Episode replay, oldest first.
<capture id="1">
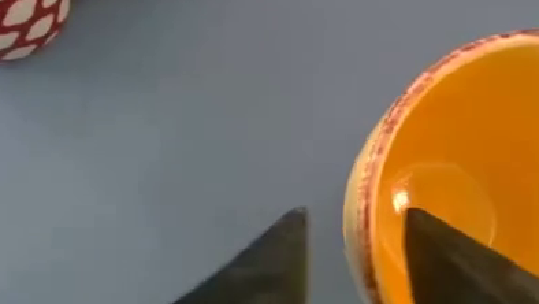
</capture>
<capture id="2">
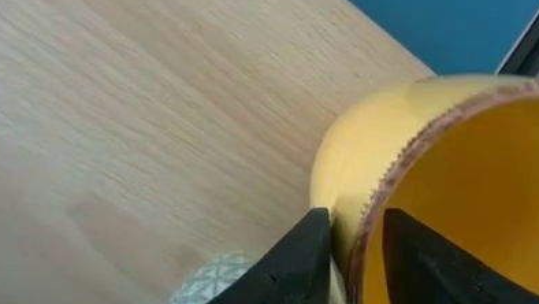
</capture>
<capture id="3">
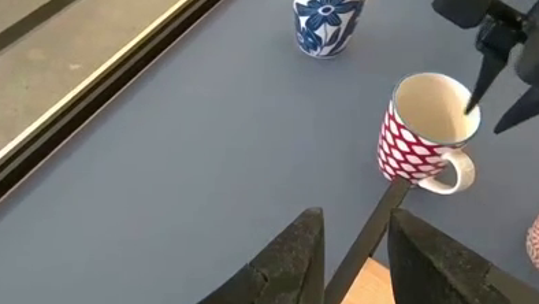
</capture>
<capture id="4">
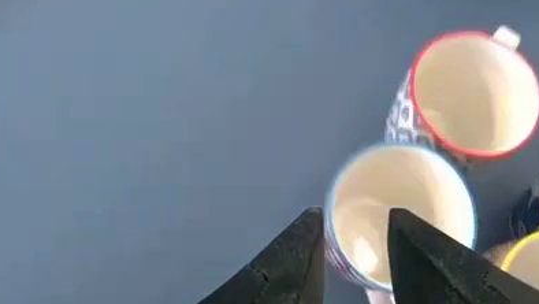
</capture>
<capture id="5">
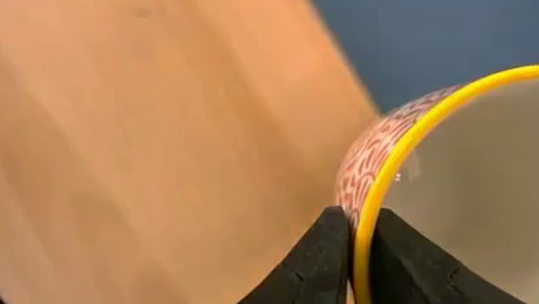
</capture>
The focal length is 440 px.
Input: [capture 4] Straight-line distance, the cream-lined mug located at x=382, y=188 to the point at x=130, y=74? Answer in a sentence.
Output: The distance from the cream-lined mug located at x=382, y=188 to the point at x=130, y=74 is 230 mm.
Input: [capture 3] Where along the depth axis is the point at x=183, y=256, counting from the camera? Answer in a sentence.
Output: Seen from the camera, the point at x=183, y=256 lies at a depth of 432 mm.
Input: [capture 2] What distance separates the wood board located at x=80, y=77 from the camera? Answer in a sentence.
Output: The wood board located at x=80, y=77 sits 179 mm from the camera.
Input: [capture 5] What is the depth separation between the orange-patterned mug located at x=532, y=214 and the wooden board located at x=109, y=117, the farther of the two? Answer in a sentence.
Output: The difference in camera distance, the wooden board located at x=109, y=117 minus the orange-patterned mug located at x=532, y=214, is 77 mm.
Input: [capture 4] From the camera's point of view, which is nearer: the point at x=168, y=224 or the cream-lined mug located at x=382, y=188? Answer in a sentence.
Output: When the point at x=168, y=224 and the cream-lined mug located at x=382, y=188 are compared by distance to the camera, the closer is the cream-lined mug located at x=382, y=188.
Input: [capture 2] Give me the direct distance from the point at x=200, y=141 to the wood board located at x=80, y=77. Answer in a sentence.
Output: The real-world distance between the point at x=200, y=141 and the wood board located at x=80, y=77 is approximately 51 mm.
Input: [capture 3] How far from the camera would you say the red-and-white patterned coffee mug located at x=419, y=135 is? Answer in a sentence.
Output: The red-and-white patterned coffee mug located at x=419, y=135 sits 376 mm from the camera.
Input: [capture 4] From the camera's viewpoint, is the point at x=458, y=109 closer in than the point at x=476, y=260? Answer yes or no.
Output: No.
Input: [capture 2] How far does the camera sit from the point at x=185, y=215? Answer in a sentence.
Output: Measured from the camera, the point at x=185, y=215 is 194 mm away.
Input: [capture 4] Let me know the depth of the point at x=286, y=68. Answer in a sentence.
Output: From the lens, the point at x=286, y=68 is about 381 mm away.
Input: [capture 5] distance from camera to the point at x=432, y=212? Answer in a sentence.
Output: The camera sees the point at x=432, y=212 at a depth of 151 mm.
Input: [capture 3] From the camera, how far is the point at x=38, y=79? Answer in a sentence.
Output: The point at x=38, y=79 appears at a camera distance of 1650 mm.
